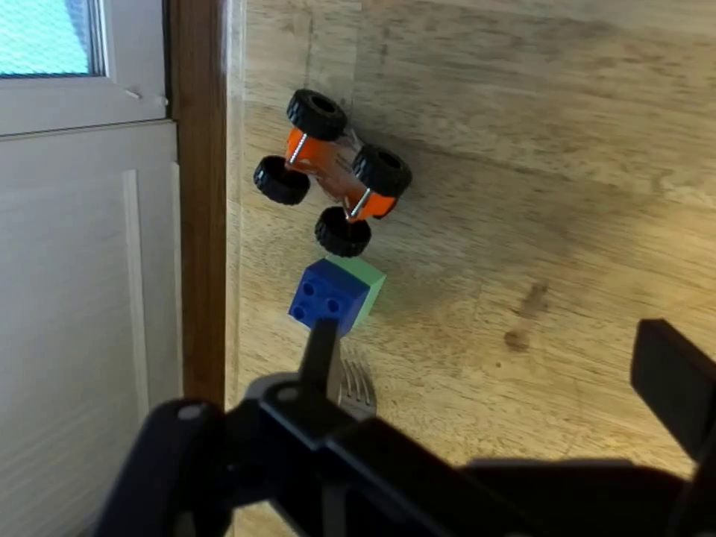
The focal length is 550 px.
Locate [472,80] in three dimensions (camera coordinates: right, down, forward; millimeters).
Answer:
(54, -88, 255)

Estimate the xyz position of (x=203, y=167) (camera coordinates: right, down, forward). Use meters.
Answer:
(-0.455, -0.299, 1.645)

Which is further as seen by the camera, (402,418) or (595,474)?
(402,418)

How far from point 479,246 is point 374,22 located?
123mm

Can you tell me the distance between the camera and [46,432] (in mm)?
1624

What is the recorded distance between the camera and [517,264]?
0.897ft

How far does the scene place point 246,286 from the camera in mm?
373

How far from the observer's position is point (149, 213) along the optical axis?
1.675m

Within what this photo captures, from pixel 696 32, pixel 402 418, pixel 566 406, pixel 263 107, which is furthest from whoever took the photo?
pixel 402 418

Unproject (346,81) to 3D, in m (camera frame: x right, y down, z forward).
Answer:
(-0.006, -0.097, 0.286)

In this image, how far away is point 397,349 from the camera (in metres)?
0.330

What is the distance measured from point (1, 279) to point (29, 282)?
0.073 m

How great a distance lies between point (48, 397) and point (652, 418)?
169.8 cm

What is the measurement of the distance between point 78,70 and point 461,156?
1.401 metres

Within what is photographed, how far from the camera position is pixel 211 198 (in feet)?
5.472

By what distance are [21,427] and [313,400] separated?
1744 mm

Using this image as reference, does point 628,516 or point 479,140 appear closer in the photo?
point 628,516

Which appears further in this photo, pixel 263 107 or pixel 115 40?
pixel 115 40

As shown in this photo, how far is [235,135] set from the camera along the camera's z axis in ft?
1.106

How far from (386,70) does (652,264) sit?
0.157 meters

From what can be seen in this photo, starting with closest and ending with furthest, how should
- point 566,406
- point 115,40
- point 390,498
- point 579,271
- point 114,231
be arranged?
point 390,498
point 579,271
point 566,406
point 115,40
point 114,231

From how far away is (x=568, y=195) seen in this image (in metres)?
0.250

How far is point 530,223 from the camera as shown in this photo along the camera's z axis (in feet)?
0.864
